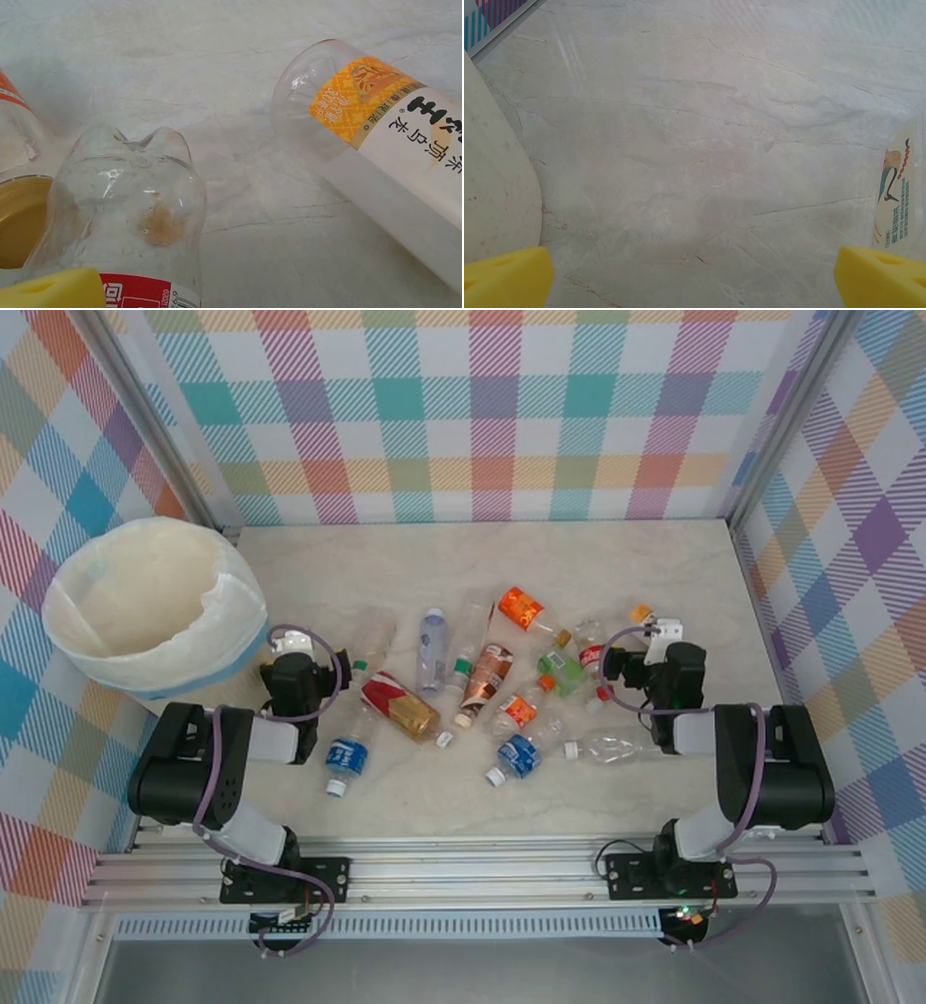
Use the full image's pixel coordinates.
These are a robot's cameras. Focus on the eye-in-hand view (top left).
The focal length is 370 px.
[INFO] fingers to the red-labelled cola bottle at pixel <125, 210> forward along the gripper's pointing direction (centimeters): 4
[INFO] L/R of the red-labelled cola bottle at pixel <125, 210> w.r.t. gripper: left
